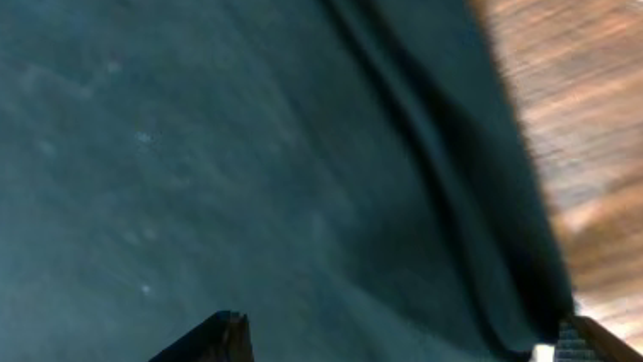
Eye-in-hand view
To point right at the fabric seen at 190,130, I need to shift 0.04 m left and 0.03 m up.
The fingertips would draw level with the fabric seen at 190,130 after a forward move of 0.03 m.
